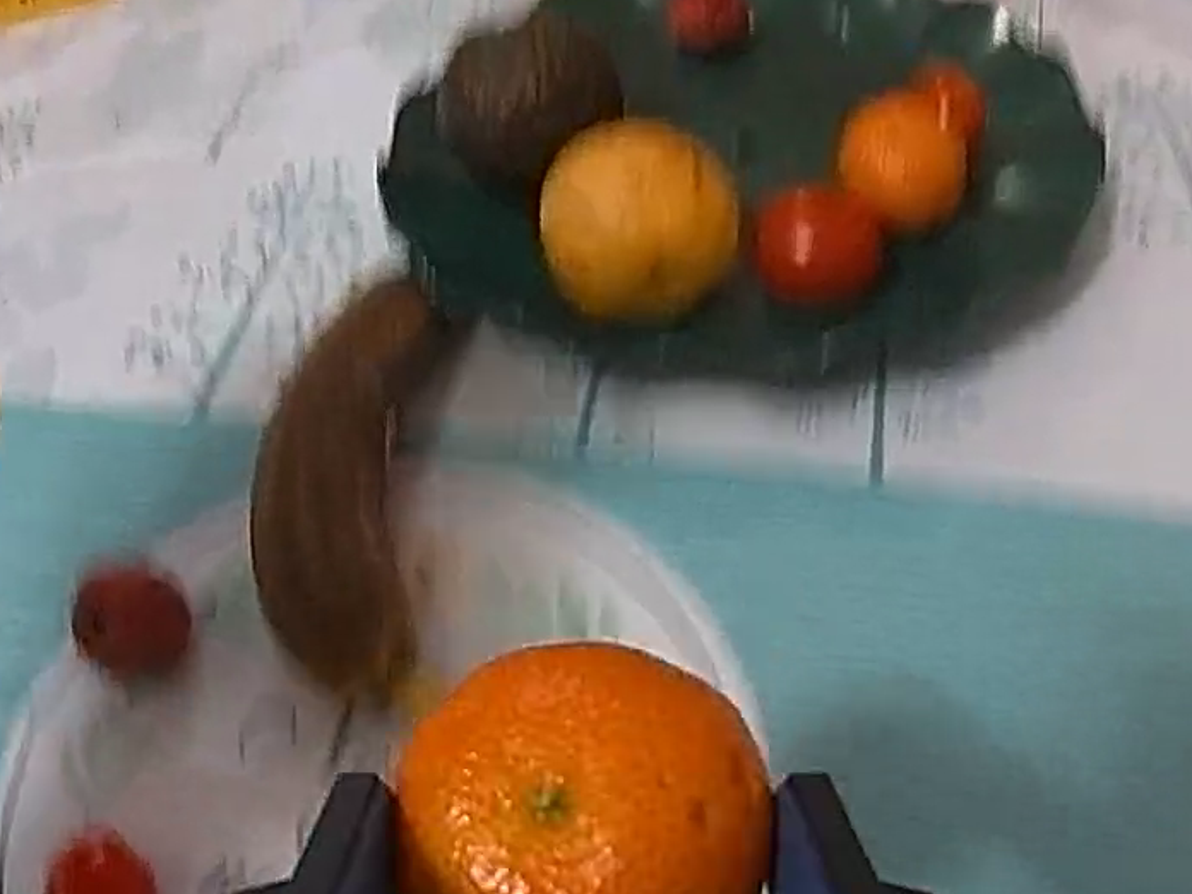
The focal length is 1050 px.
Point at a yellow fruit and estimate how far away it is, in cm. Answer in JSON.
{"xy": [639, 216], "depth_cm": 26.6}
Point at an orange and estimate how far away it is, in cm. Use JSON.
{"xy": [578, 848], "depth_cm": 10.6}
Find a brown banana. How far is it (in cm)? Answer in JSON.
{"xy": [336, 528], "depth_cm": 24.7}
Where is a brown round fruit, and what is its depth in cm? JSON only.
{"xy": [514, 93], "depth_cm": 30.0}
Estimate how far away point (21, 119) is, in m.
0.47
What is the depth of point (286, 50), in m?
0.45
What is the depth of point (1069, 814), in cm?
20.7
